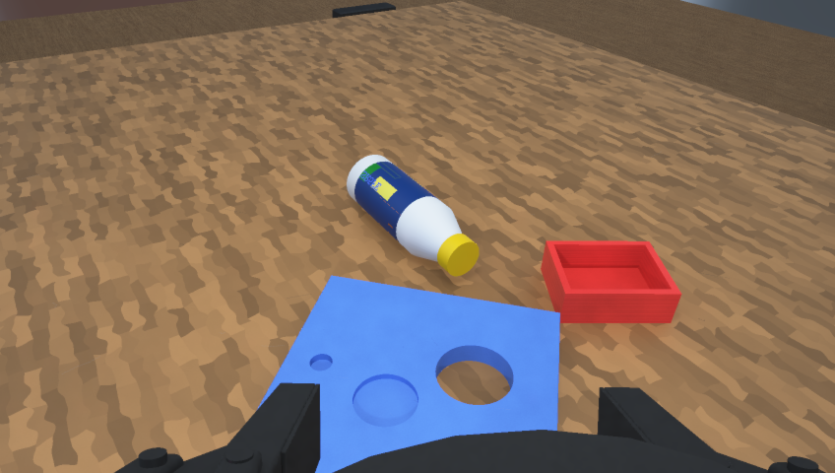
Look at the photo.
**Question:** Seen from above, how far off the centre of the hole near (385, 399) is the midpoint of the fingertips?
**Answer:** Approx. 131 millimetres.

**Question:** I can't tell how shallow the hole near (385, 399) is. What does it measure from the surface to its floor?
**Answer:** Approx. 4 millimetres.

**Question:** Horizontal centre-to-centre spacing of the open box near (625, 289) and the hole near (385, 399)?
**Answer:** Approx. 196 millimetres.

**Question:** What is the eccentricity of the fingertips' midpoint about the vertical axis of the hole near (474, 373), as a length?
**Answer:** Approx. 152 millimetres.

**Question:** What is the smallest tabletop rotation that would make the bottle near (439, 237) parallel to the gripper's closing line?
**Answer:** Approx. 56°.

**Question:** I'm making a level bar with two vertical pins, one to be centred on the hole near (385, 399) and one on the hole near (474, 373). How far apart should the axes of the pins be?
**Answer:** Approx. 57 millimetres.

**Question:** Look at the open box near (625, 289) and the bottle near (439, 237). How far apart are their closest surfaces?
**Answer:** Approx. 53 millimetres.

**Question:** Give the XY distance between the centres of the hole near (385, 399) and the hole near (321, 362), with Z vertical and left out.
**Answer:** Approx. 49 millimetres.

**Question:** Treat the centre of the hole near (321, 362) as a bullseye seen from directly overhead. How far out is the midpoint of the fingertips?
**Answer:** Approx. 169 millimetres.

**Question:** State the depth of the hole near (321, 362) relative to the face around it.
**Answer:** Approx. 5 millimetres.

